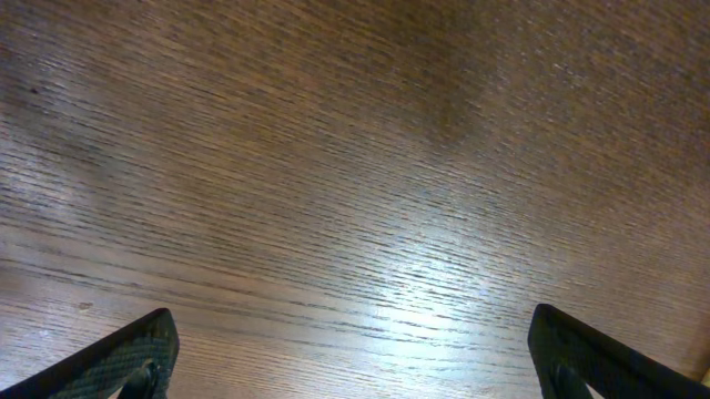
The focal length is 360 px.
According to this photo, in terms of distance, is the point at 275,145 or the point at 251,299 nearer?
the point at 275,145

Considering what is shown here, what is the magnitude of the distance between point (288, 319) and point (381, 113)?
87 mm

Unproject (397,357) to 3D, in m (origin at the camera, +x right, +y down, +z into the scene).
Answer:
(0.018, 0.069, 0.157)

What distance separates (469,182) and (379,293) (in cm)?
5.4

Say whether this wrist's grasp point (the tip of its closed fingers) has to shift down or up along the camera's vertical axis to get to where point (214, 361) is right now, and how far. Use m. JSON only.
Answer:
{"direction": "down", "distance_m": 0.034}

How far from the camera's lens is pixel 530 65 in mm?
101

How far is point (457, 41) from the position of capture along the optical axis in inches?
3.79

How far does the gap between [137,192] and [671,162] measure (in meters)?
0.17

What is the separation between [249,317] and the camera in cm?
13.9

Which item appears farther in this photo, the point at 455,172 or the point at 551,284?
the point at 551,284

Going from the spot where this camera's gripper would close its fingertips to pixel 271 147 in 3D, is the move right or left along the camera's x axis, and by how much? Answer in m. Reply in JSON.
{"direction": "left", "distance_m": 0.024}

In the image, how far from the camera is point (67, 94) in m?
0.10

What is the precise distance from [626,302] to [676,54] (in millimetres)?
101

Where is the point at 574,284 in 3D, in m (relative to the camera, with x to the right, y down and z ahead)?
(0.088, 0.034, 0.144)

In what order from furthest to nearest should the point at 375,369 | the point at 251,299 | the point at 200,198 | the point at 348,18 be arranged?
the point at 375,369, the point at 251,299, the point at 200,198, the point at 348,18

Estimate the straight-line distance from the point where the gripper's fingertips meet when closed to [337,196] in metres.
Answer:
0.04

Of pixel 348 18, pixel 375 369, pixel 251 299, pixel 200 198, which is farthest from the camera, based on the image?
pixel 375 369

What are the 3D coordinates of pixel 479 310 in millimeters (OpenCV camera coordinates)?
(50, 45, 147)

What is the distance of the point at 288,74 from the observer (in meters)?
0.10

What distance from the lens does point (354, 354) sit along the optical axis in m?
0.15

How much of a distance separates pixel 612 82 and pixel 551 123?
20mm

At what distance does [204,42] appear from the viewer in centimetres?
9.2

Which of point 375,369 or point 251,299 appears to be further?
point 375,369

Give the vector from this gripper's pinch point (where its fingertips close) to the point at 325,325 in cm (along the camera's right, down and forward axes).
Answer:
(-1.2, 1.6, 4.9)

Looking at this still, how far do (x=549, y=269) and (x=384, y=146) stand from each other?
0.09m

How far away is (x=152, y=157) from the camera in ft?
0.34

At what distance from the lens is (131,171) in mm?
107
